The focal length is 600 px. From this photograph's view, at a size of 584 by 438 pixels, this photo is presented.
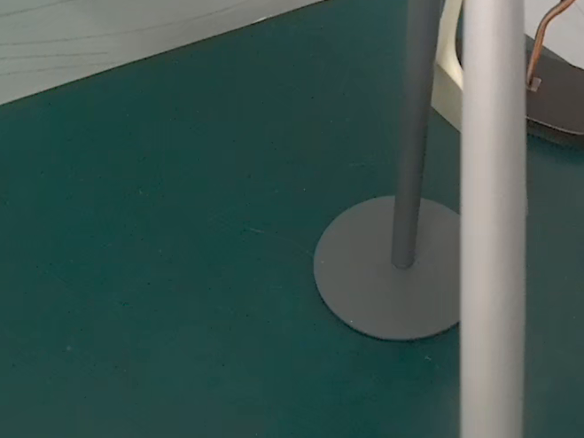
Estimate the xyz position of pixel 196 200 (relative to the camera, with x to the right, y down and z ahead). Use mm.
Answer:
(-73, -15, 564)

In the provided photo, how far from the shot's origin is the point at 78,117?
64.7cm

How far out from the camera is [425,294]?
0.477 m

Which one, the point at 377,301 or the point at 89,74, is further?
the point at 89,74

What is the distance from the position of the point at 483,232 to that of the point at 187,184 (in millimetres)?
513

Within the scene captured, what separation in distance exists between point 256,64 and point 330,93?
0.305 feet

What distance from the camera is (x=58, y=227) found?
553 mm

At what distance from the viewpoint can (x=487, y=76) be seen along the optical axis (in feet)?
0.263

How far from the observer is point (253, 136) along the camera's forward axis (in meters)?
0.620

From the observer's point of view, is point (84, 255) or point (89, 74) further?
point (89, 74)

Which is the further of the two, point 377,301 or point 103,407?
point 377,301

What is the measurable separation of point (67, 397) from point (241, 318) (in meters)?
0.114

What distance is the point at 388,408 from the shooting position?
419 millimetres

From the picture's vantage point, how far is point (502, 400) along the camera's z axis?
7.6cm

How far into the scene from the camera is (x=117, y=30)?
2.331 ft

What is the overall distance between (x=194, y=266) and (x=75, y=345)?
0.092 meters

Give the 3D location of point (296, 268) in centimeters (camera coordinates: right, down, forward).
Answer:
(0.9, 3.7, 50.9)

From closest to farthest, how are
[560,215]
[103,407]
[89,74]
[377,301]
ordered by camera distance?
[103,407] < [377,301] < [560,215] < [89,74]

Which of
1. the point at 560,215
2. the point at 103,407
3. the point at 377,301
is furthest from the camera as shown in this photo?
the point at 560,215

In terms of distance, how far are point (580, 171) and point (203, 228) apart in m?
0.366

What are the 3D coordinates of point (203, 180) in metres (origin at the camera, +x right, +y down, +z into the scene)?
(-0.069, -0.033, 0.582)

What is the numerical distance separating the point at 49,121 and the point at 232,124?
15.8 cm

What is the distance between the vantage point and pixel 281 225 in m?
0.539
